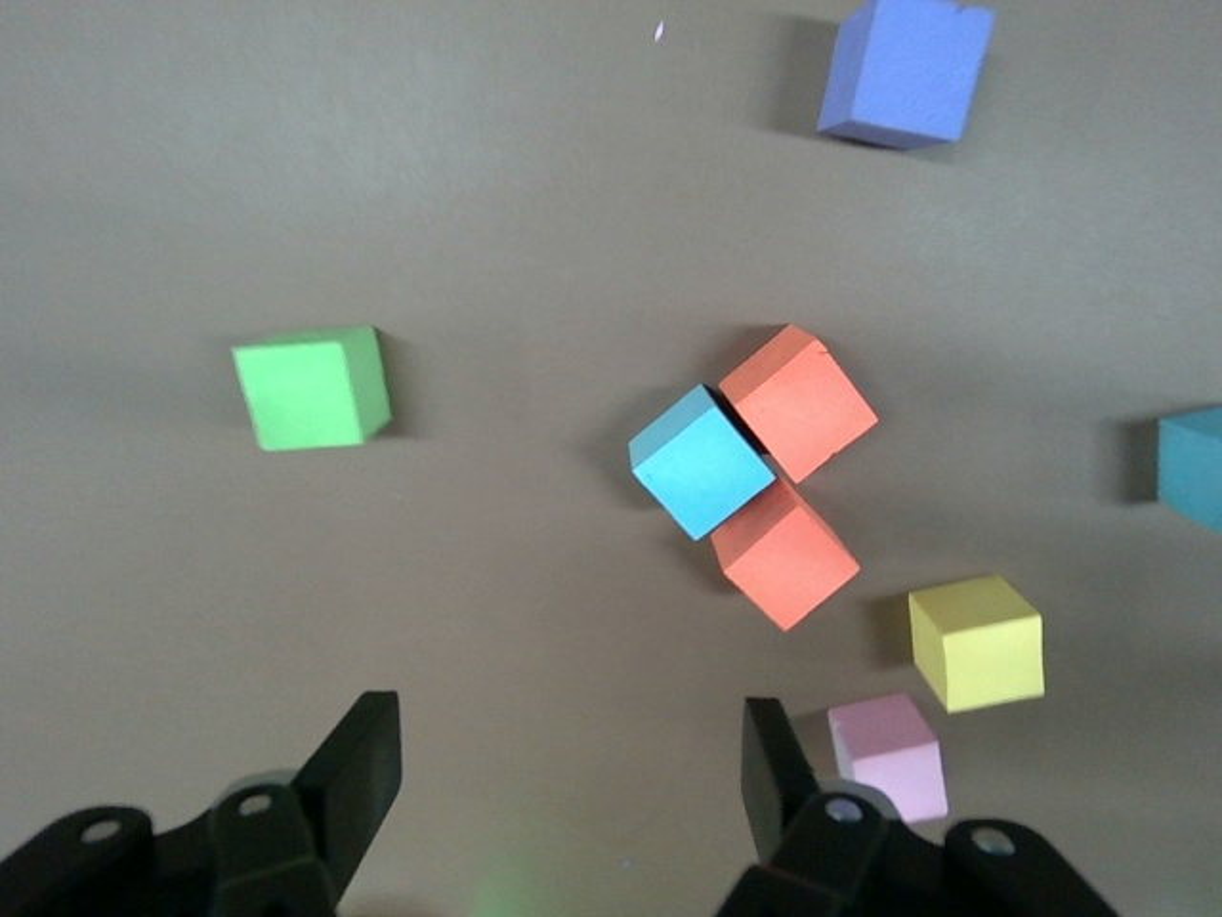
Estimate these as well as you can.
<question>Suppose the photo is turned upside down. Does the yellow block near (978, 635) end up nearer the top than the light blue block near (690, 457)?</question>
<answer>yes</answer>
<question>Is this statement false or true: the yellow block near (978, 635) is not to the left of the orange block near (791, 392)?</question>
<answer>true</answer>
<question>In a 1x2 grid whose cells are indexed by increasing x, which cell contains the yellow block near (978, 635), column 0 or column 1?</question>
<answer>column 1</answer>
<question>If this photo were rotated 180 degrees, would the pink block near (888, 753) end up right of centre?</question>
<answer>no</answer>
